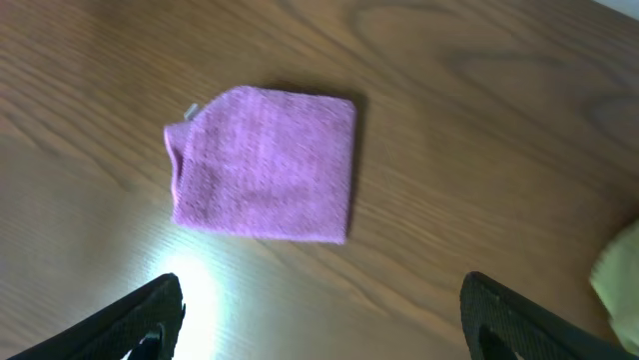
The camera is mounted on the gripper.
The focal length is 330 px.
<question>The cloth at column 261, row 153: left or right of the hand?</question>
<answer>left</answer>
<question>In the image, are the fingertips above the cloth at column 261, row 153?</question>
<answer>no</answer>
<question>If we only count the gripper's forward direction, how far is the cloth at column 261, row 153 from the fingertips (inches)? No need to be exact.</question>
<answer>7 inches</answer>
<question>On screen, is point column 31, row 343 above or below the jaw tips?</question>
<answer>below</answer>
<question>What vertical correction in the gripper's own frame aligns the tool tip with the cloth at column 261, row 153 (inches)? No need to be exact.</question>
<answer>down: 1 inch</answer>
